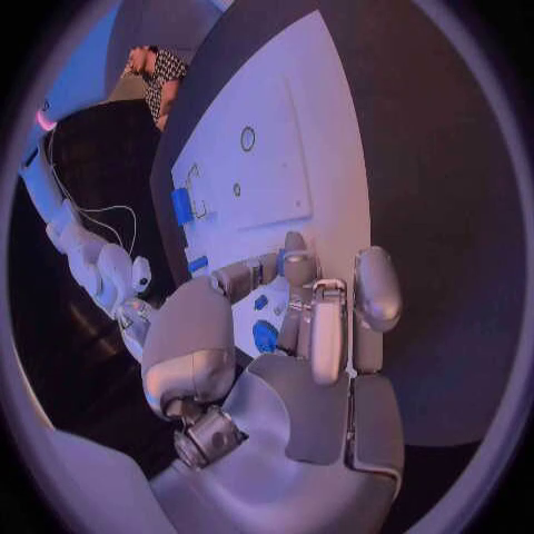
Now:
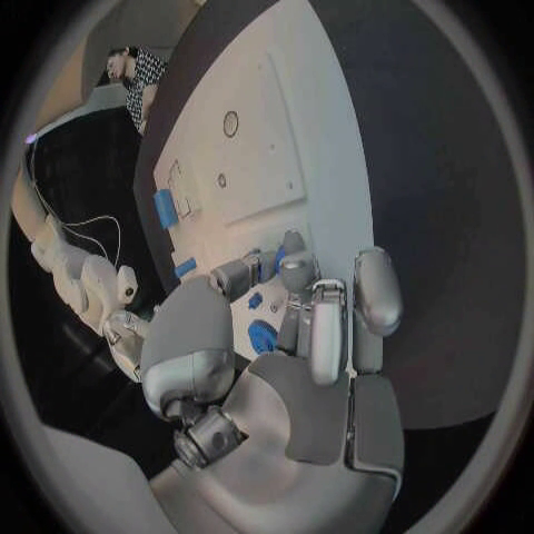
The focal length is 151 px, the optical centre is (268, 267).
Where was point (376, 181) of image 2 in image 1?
[376, 204]
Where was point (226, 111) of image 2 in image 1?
[244, 126]
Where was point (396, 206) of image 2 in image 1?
[393, 228]
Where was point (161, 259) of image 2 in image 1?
[175, 254]
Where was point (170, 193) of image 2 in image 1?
[188, 193]
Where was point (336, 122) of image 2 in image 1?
[342, 147]
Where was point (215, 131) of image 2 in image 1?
[232, 144]
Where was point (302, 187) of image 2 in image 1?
[308, 204]
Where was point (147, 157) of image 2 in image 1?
[166, 155]
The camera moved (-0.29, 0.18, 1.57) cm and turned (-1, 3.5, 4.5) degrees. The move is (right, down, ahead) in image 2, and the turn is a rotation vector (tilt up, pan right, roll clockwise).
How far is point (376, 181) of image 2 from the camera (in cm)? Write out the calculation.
Same point in image 1: (376, 204)
Lens distortion: too large to triangulate
Estimated depth ≈ 8.8 cm
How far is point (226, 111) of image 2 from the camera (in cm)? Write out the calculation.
Same point in image 1: (244, 126)
Lens distortion: too large to triangulate
Estimated depth ≈ 12.2 cm
